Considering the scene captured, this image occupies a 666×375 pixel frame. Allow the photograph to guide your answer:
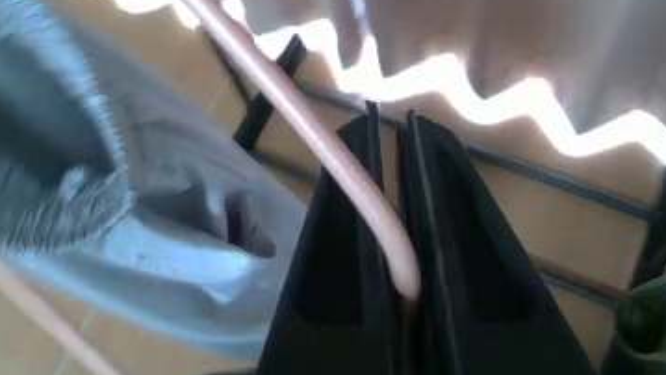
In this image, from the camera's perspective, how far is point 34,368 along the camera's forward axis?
108.6cm

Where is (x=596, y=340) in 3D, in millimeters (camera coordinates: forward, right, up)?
(919, 401, -233)

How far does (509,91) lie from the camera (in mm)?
1056

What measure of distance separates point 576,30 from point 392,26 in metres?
0.302

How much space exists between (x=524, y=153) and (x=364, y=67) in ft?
1.097

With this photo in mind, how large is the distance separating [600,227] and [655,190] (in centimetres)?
10.8

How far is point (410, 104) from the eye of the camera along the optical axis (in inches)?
44.09

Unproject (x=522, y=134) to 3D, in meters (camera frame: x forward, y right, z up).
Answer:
(1.047, 0.330, 0.093)

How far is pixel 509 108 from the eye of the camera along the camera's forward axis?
1.066 metres

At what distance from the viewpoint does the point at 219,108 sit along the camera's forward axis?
120.3 cm

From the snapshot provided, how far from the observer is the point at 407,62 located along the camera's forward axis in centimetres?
110.4

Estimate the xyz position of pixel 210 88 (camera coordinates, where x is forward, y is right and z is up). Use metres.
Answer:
(1.211, -0.246, 0.199)

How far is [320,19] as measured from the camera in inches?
42.54

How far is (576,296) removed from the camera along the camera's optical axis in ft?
3.112

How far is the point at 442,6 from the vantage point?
0.952 metres
